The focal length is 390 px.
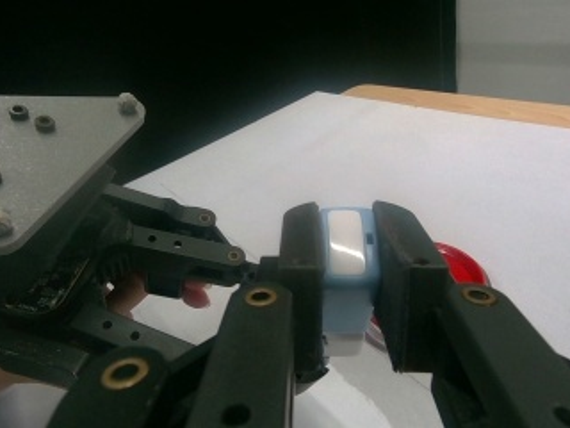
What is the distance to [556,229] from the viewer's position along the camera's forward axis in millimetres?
250

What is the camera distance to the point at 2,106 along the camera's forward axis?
0.11 m

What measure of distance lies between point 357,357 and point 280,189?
0.696 ft

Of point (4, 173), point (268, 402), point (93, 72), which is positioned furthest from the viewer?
point (93, 72)

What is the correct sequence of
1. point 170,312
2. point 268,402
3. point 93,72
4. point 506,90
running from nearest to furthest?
point 268,402 < point 170,312 < point 93,72 < point 506,90

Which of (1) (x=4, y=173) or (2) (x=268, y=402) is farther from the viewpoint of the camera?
(1) (x=4, y=173)

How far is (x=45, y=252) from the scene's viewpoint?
0.11 m

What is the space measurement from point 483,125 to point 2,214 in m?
0.42

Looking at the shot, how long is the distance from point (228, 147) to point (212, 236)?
36.0 cm

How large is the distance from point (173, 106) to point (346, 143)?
34.4 centimetres

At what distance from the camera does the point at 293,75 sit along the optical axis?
834 millimetres

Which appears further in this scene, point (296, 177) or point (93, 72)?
point (93, 72)

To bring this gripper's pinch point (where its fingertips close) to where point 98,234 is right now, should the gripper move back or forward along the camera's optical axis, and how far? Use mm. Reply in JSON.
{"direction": "forward", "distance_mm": 34}

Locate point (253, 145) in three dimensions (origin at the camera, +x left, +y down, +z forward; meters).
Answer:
(0.039, -0.089, 0.506)

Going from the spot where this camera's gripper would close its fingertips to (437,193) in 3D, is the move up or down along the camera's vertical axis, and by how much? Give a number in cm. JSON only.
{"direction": "up", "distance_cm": 2.4}

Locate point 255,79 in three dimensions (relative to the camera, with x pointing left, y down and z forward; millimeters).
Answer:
(56, -265, 767)

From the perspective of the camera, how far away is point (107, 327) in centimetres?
13.9

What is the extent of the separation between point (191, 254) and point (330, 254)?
85 mm

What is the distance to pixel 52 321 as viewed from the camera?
13.1cm

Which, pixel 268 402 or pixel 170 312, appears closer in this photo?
pixel 268 402

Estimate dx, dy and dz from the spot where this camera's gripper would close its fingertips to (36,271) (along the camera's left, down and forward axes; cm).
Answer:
(8.7, 1.0, 0.3)

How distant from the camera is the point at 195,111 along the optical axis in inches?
26.83

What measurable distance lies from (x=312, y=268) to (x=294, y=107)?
0.54 metres

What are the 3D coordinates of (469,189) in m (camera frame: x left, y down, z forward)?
(-0.153, -0.020, 0.311)

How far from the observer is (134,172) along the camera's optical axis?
1.968 ft

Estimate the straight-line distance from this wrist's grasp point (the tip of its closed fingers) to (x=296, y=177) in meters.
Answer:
0.30

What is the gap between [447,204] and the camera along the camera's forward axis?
303 millimetres
